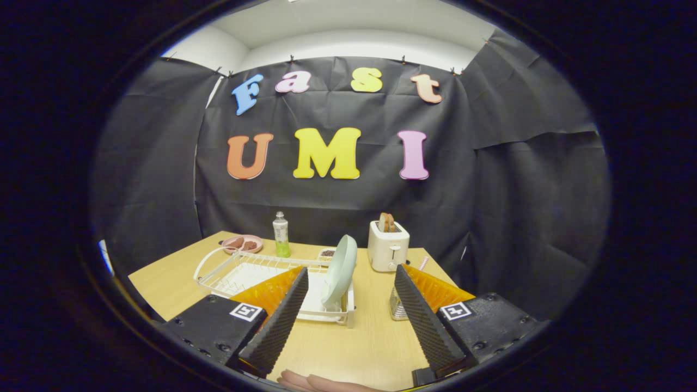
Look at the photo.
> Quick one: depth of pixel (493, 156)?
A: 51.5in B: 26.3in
B
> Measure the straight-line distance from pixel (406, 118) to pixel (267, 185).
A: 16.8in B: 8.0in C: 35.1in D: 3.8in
C
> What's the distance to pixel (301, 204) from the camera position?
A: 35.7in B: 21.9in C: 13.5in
A
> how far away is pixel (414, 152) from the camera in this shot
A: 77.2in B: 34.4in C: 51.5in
B
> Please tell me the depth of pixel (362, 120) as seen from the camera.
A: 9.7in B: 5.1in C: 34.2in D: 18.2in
C
